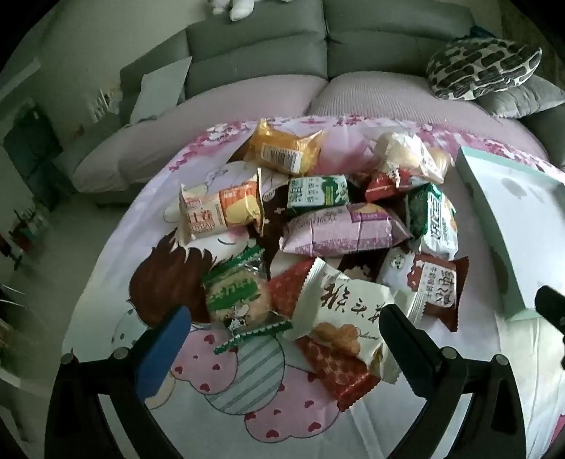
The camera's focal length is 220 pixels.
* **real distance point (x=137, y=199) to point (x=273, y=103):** 45.4 centimeters
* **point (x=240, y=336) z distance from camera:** 15.4 centimeters
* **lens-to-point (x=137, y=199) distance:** 31.2 centimeters
